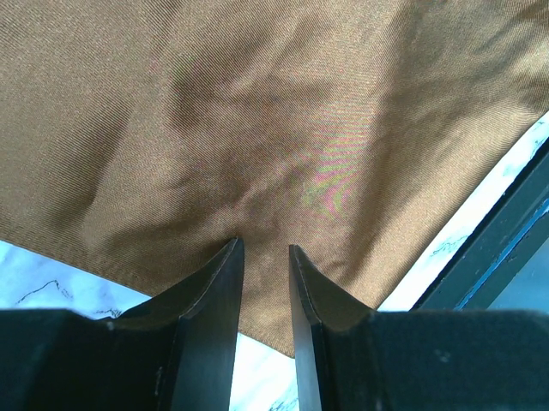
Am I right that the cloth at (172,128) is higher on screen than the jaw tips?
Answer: yes
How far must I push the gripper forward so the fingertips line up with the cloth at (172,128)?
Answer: approximately 0.014 m
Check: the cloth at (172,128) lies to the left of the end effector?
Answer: yes
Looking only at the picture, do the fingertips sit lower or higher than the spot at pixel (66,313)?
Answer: higher
